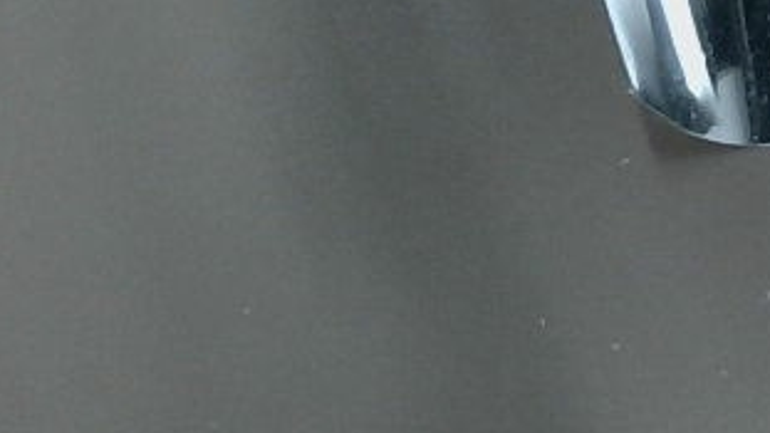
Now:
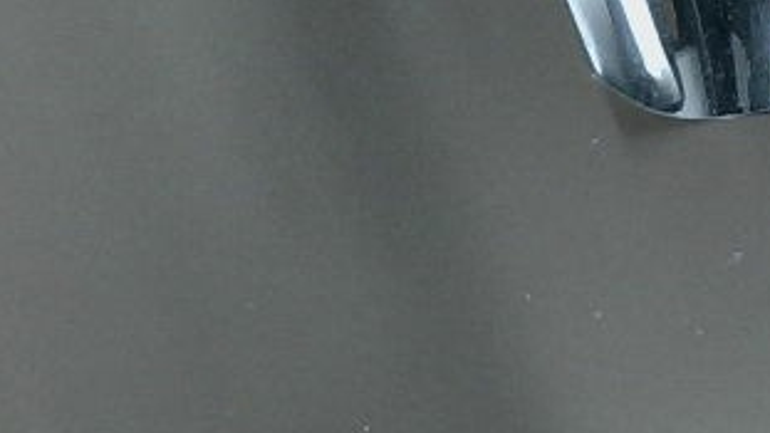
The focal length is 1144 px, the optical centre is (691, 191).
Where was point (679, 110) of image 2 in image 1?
[718, 133]
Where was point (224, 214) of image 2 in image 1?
[225, 212]
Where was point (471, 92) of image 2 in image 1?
[497, 101]
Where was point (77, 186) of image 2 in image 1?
[73, 172]
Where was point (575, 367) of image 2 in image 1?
[587, 402]
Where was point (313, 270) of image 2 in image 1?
[315, 279]
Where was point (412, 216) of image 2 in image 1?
[425, 228]
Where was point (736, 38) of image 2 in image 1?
out of view
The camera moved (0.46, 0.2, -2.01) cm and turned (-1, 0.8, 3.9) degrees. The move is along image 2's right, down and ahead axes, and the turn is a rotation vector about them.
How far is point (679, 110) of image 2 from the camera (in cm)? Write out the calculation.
Match in image 1: (718, 133)
Lens distortion: small
With the camera's turn undone = (718, 133) rotated by (1, -0.8, -3.9) degrees = (697, 112)
Disparity in x = 697 - 679 = 18 px
Pixels from centre = 697 - 691 = 6 px
Depth = (focal length * move right - pixels from centre * move ahead) / disparity = (1144 * 0.46 - 6 * (-2.01)) / 18 = (526.24 - (-12.06)) / 18 = 538.3 / 18 = 29.9 cm
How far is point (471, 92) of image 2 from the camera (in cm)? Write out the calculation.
Match in image 1: (497, 101)
Lens distortion: small
With the camera's turn undone = (497, 101) rotated by (1, -0.8, -3.9) degrees = (474, 95)
Disparity in x = 474 - 471 = 3 px, too small to triangulate
Depth by eye ≈ 29.9 cm
